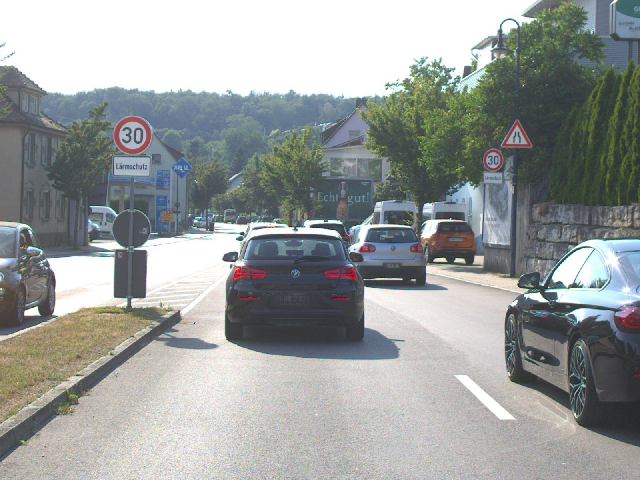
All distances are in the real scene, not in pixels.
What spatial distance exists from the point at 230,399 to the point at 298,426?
1431 mm

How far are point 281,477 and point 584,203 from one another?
2663cm

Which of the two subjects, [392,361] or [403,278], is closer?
[392,361]

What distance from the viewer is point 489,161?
42841mm

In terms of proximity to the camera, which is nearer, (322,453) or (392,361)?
(322,453)

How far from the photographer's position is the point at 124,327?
17.7 m

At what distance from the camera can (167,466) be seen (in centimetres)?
847

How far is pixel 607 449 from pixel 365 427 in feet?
6.10

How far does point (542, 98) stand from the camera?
3745cm

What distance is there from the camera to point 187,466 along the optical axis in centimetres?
848

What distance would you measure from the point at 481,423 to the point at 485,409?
0.87m

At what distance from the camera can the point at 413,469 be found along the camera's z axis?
28.2 ft

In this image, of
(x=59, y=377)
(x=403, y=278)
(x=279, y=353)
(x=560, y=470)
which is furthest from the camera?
(x=403, y=278)

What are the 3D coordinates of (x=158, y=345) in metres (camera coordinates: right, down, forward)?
(-1.97, 1.27, 16.68)

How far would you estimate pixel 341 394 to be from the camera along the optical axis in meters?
12.1

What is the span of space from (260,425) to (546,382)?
327cm

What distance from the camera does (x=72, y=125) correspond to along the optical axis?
258ft

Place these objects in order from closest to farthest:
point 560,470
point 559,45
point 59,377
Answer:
point 560,470
point 59,377
point 559,45

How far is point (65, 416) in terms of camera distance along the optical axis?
10276 millimetres

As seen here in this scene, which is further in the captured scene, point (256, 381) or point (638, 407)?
point (256, 381)

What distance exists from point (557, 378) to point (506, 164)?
25.0 metres

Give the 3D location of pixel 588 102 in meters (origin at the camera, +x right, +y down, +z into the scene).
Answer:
(7.25, -3.70, 37.09)

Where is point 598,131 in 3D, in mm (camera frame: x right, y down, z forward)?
(6819, -2630, 33572)
